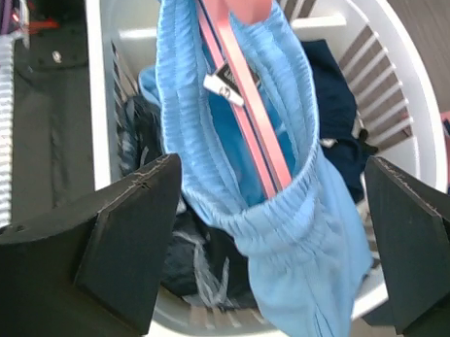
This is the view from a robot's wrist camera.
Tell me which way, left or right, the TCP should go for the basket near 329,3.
right
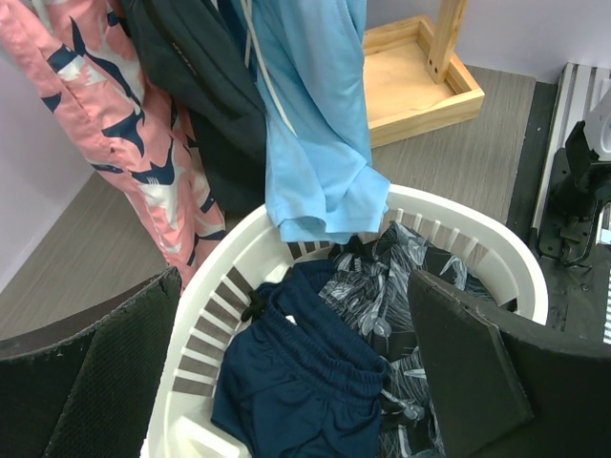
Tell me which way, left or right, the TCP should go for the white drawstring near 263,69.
left
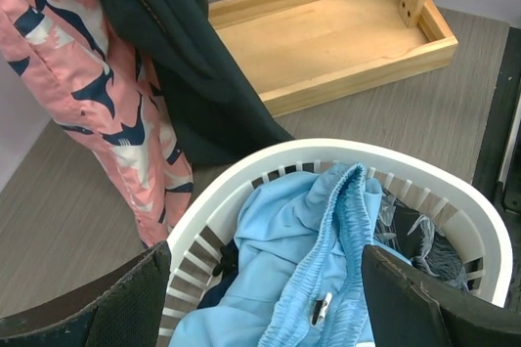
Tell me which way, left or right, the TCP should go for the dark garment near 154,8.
left
